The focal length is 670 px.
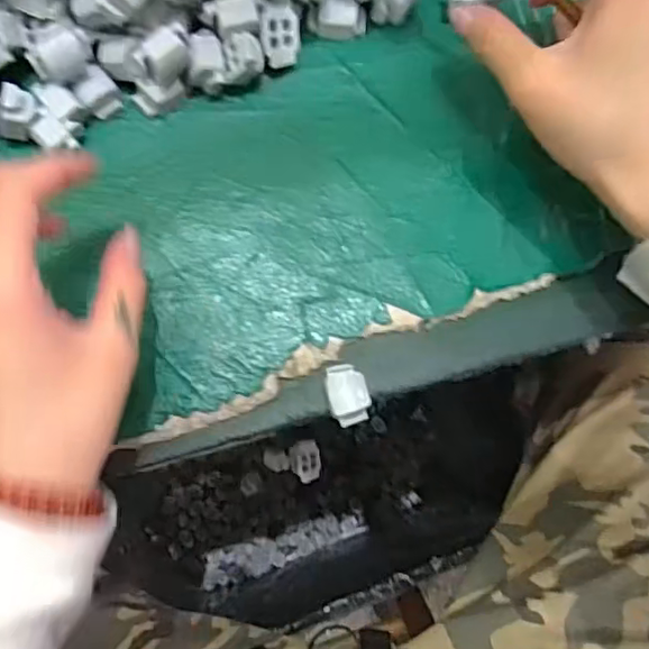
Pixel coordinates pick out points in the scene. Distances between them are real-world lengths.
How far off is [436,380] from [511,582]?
0.932 ft

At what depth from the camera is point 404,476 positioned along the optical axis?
1.06m

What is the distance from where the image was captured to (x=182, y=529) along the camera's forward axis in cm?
101.0

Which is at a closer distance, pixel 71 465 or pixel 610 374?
pixel 71 465

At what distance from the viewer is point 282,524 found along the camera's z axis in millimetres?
1023

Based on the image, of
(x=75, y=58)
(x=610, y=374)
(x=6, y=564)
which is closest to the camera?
(x=6, y=564)

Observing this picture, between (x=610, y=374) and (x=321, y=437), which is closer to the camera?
(x=610, y=374)

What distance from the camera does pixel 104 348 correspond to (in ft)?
0.76

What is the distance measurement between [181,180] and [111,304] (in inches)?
3.92

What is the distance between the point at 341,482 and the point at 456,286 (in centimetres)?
79.0

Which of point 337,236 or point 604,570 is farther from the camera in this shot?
point 604,570

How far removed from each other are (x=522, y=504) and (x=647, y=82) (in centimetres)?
38.8

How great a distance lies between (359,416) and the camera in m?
0.30

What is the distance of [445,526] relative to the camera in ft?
3.41

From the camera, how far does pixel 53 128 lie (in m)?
0.30

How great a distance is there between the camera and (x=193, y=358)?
0.30m

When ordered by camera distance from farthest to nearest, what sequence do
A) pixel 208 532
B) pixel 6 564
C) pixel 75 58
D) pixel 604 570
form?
pixel 208 532
pixel 604 570
pixel 75 58
pixel 6 564

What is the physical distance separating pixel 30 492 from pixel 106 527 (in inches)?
1.54

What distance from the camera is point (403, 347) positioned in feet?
1.04

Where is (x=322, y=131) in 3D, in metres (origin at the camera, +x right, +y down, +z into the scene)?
(-0.002, -0.092, 0.331)

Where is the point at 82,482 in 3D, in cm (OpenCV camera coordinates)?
(-8.5, 5.6, 22.4)

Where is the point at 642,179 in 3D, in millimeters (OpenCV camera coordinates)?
(116, -53, 263)

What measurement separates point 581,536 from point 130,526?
0.69 m
